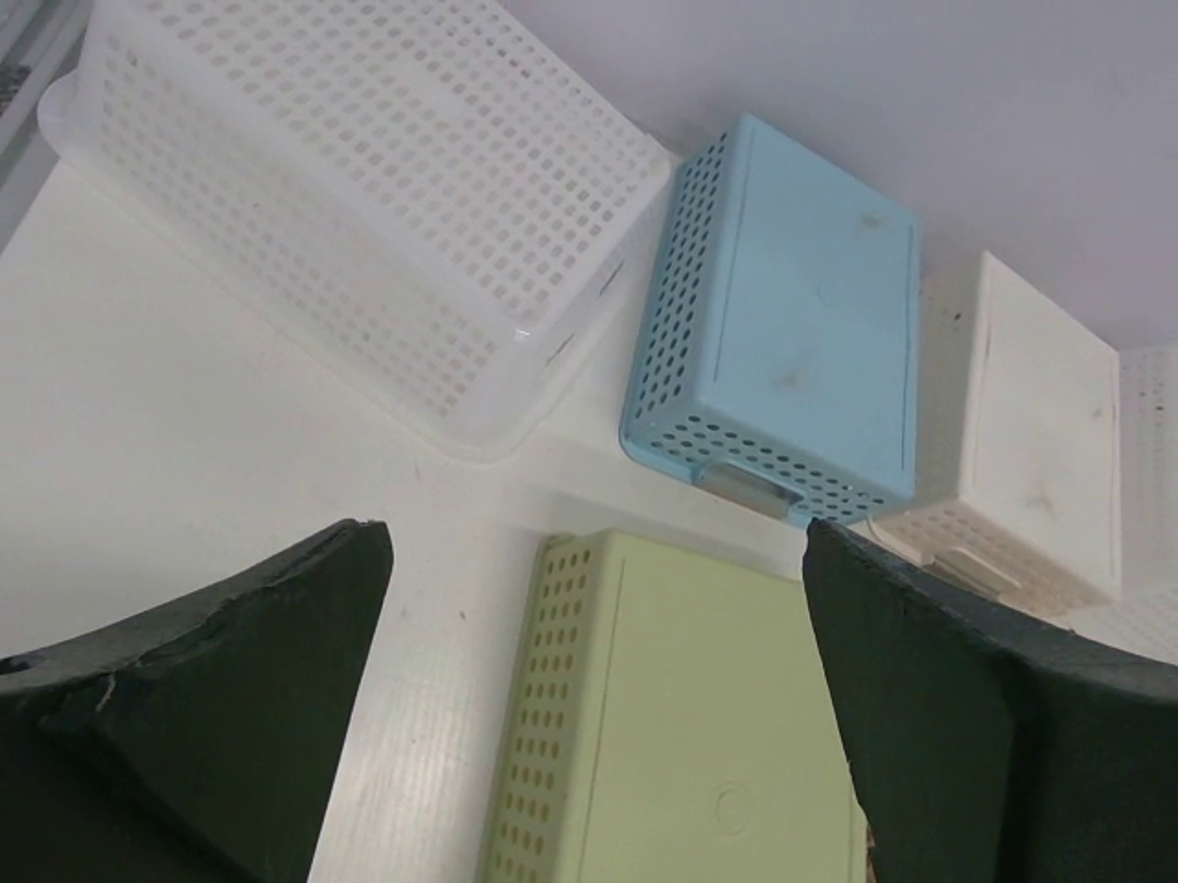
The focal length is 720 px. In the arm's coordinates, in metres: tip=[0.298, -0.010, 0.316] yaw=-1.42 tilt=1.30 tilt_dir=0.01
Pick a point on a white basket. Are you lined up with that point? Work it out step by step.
White basket: at (394, 173)
Where the gripper would land if lowered straight down: (355, 664)
Error right in the image ≈ -0.028 m (measured parallel to the ground, though from here the point appears right of the landing spot)
Error up in the image ≈ 0.241 m
Image right, in the arm's axes = (cos(yaw), sin(yaw)) = (cos(-1.42), sin(-1.42)) = (0.150, -0.989)
Image up, in the arm's axes = (-sin(yaw), cos(yaw)) = (0.989, 0.150)
Move = error right · image right + error up · image up = -0.028 · (0.150, -0.989) + 0.241 · (0.989, 0.150) = (0.234, 0.064) m
Target = tip + move = (0.298, -0.010) + (0.234, 0.064) = (0.532, 0.054) m
Distance to move = √(0.234² + 0.064²) = 0.243 m
Lined up (within 0.02 m)? 0.243 ≥ 0.02, so no
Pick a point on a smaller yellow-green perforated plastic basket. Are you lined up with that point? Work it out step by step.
Smaller yellow-green perforated plastic basket: at (672, 749)
Where the gripper would land if lowered straight down: (355, 664)
Error right in the image ≈ 0.152 m
Error up in the image ≈ -0.042 m
Image right, in the arm's axes = (cos(yaw), sin(yaw)) = (cos(-1.42), sin(-1.42)) = (0.150, -0.989)
Image up, in the arm's axes = (-sin(yaw), cos(yaw)) = (0.989, 0.150)
Move = error right · image right + error up · image up = 0.152 · (0.150, -0.989) + (-0.042) · (0.989, 0.150) = (-0.019, -0.157) m
Target = tip + move = (0.298, -0.010) + (-0.019, -0.157) = (0.279, -0.167) m
Distance to move = √((-0.019)² + (-0.157)²) = 0.158 m
Lined up (within 0.02 m)? 0.158 ≥ 0.02, so no
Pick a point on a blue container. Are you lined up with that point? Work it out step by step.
Blue container: at (770, 396)
Where the gripper would land if lowered straight down: (355, 664)
Error right in the image ≈ 0.229 m
Error up in the image ≈ 0.174 m
Image right, in the arm's axes = (cos(yaw), sin(yaw)) = (cos(-1.42), sin(-1.42)) = (0.150, -0.989)
Image up, in the arm's axes = (-sin(yaw), cos(yaw)) = (0.989, 0.150)
Move = error right · image right + error up · image up = 0.229 · (0.150, -0.989) + 0.174 · (0.989, 0.150) = (0.206, -0.200) m
Target = tip + move = (0.298, -0.010) + (0.206, -0.200) = (0.504, -0.210) m
Distance to move = √(0.206² + (-0.200)²) = 0.287 m
Lined up (within 0.02 m)? 0.287 ≥ 0.02, so no
